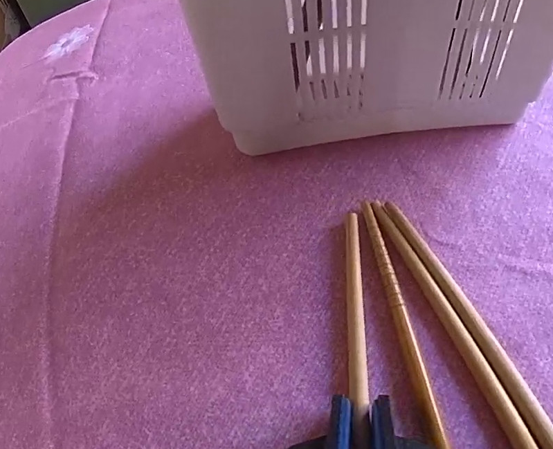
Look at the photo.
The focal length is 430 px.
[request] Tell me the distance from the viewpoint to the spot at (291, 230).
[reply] Its depth is about 0.156 metres.
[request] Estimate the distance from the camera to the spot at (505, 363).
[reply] Depth: 0.115 metres.
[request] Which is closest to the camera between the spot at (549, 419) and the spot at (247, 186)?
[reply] Looks like the spot at (549, 419).
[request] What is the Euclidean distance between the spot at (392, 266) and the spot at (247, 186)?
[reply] 0.065 metres
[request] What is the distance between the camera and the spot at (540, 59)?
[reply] Estimated at 0.132 metres.
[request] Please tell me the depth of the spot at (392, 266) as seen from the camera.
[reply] Approximately 0.142 metres.
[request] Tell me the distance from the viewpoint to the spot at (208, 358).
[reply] 0.136 metres from the camera.
